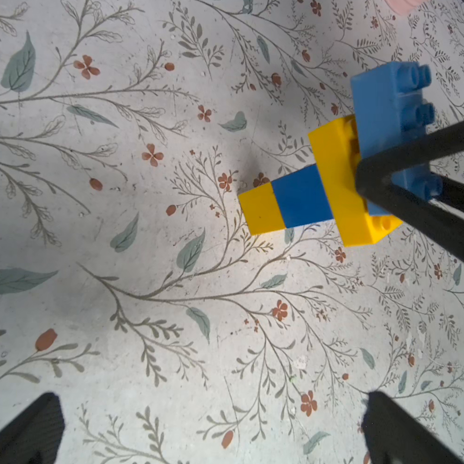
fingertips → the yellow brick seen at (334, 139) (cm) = 11.7
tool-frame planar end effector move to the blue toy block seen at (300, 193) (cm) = 5.3 to the right and 2.3 up
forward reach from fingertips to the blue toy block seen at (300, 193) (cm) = 11.1
